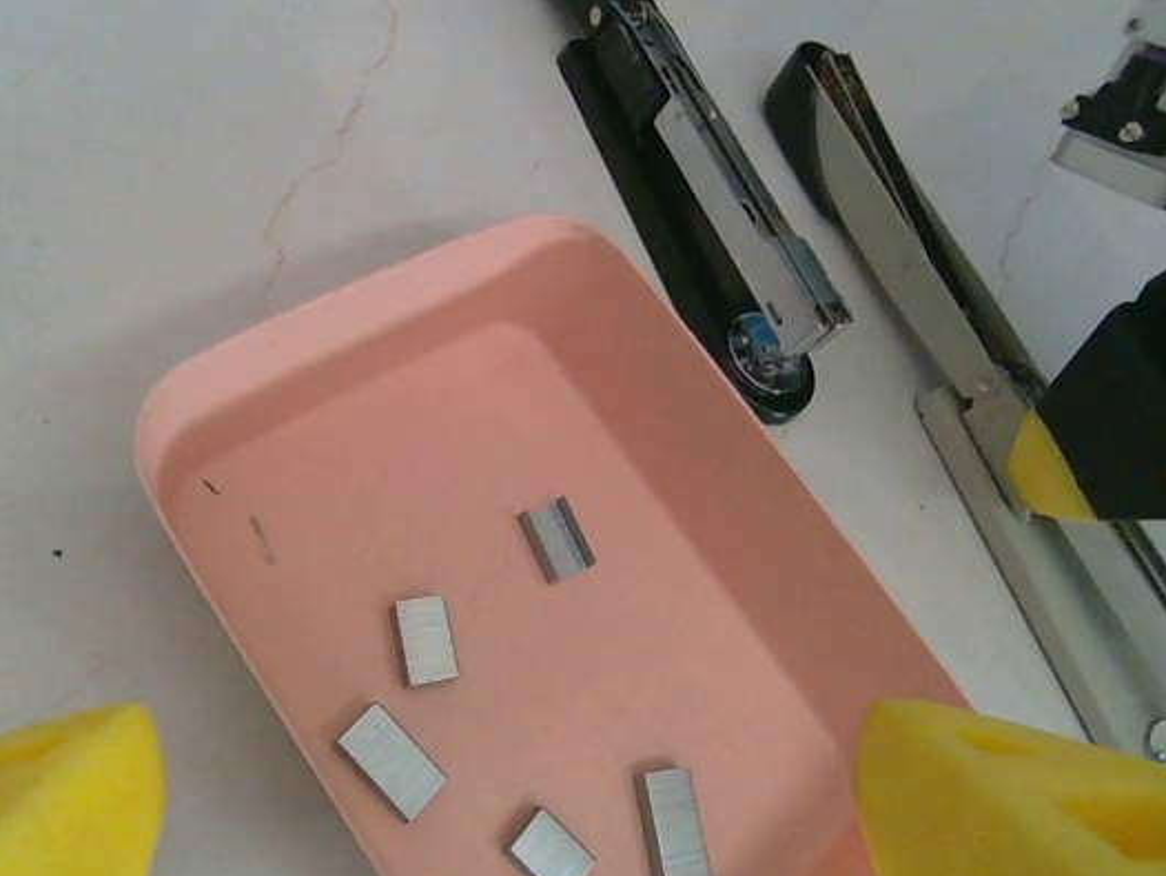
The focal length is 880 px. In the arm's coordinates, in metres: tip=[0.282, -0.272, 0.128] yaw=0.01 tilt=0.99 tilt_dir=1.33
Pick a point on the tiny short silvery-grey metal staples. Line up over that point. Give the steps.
Tiny short silvery-grey metal staples: pixel (426, 639)
Going straight down, the gripper lands at: (327, 817)
Offset right in the picture ≈ 0.018 m
Offset up in the picture ≈ 0.039 m
Picture right, in the arm's axes = (cos(yaw), sin(yaw)) = (cos(0.01), sin(0.01)) = (1.000, 0.010)
Picture up, in the arm's axes = (-sin(yaw), cos(yaw)) = (-0.010, 1.000)
Move = offset right · picture right + offset up · picture up = 0.018 · (1.000, 0.010) + 0.039 · (-0.010, 1.000) = (0.018, 0.039) m
Target = tip + move = (0.282, -0.272) + (0.018, 0.039) = (0.300, -0.233) m
Distance to move = √(0.018² + 0.039²) = 0.043 m
Lined up before moving (within 0.02 m)? 0.043 ≥ 0.02, so no
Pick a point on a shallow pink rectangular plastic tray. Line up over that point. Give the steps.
Shallow pink rectangular plastic tray: pixel (262, 389)
Going straight down, the gripper lands at: (327, 817)
Offset right in the picture ≈ -0.027 m
Offset up in the picture ≈ 0.088 m
Picture right, in the arm's axes = (cos(yaw), sin(yaw)) = (cos(0.01), sin(0.01)) = (1.000, 0.010)
Picture up, in the arm's axes = (-sin(yaw), cos(yaw)) = (-0.010, 1.000)
Move = offset right · picture right + offset up · picture up = -0.027 · (1.000, 0.010) + 0.088 · (-0.010, 1.000) = (-0.028, 0.088) m
Target = tip + move = (0.282, -0.272) + (-0.028, 0.088) = (0.254, -0.184) m
Distance to move = √((-0.028)² + 0.088²) = 0.092 m
Lined up before moving (within 0.02 m)? 0.092 ≥ 0.02, so no
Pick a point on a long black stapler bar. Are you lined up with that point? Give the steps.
Long black stapler bar: pixel (672, 225)
Going straight down, the gripper lands at: (327, 817)
Offset right in the picture ≈ 0.094 m
Offset up in the picture ≈ 0.177 m
Picture right, in the arm's axes = (cos(yaw), sin(yaw)) = (cos(0.01), sin(0.01)) = (1.000, 0.010)
Picture up, in the arm's axes = (-sin(yaw), cos(yaw)) = (-0.010, 1.000)
Move = offset right · picture right + offset up · picture up = 0.094 · (1.000, 0.010) + 0.177 · (-0.010, 1.000) = (0.092, 0.178) m
Target = tip + move = (0.282, -0.272) + (0.092, 0.178) = (0.374, -0.094) m
Distance to move = √(0.092² + 0.178²) = 0.200 m
Lined up (within 0.02 m)? 0.200 ≥ 0.02, so no
